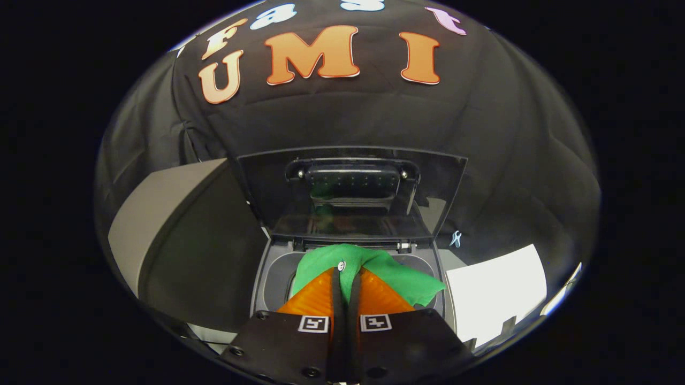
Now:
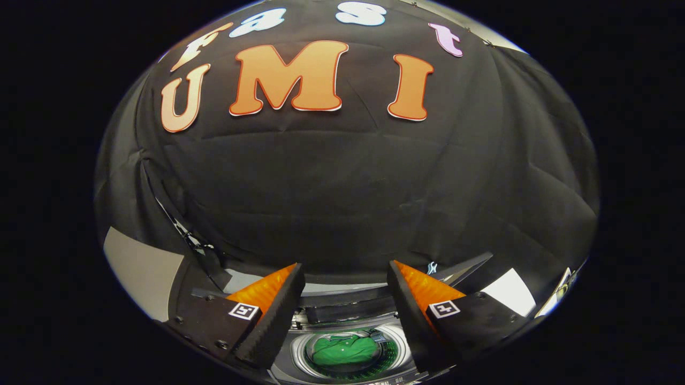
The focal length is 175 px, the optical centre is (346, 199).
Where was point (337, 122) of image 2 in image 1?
[358, 85]
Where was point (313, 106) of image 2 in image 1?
[336, 73]
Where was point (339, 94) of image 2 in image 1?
[356, 64]
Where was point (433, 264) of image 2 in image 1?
[458, 233]
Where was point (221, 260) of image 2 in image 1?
[257, 217]
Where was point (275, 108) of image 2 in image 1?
[305, 77]
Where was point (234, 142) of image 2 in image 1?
[273, 105]
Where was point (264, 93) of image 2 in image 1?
[294, 67]
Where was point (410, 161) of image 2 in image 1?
[428, 119]
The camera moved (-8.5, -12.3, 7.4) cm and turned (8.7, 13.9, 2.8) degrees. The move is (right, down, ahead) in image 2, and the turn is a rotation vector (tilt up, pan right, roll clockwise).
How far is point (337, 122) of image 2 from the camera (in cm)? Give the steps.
Match in image 1: (358, 85)
Lens distortion: too large to triangulate
Depth ~ 52.0 cm
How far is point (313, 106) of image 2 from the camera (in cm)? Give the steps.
Match in image 1: (336, 73)
Lens distortion: too large to triangulate
Depth ~ 47.3 cm
